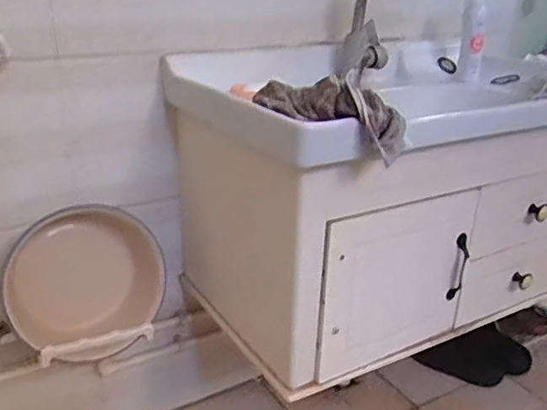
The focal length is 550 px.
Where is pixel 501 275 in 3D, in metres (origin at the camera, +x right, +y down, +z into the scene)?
(0.510, 0.160, 1.247)

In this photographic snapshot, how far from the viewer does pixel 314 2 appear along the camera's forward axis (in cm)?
118.6

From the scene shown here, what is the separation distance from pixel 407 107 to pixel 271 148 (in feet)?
2.05

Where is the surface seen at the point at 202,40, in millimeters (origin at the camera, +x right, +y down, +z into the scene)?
(-141, -322, 1089)

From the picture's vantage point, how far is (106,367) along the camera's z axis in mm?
1199

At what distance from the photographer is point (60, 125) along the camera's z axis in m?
0.99

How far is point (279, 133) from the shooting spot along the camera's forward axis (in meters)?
0.76

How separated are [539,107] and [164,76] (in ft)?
2.34

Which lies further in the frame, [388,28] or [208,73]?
[388,28]

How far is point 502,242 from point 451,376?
23.06 inches

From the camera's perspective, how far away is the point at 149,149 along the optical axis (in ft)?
3.65

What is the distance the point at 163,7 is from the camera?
103.4 cm

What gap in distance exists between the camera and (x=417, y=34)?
1.31 m

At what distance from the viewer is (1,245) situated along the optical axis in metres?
1.02

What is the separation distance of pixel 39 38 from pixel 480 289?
104.5cm

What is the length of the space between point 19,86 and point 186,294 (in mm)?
564

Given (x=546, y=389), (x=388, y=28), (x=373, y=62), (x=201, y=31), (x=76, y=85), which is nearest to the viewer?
(x=76, y=85)

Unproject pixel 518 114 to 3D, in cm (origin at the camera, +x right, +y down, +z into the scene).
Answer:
(48.3, -17.7, 111.1)

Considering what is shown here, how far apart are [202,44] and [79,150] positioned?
31.9 centimetres

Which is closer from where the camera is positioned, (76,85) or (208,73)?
(76,85)

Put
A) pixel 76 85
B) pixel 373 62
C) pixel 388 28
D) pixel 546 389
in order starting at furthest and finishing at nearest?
1. pixel 546 389
2. pixel 388 28
3. pixel 373 62
4. pixel 76 85

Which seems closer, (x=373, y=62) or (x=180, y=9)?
(x=180, y=9)

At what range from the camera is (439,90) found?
125.0 centimetres
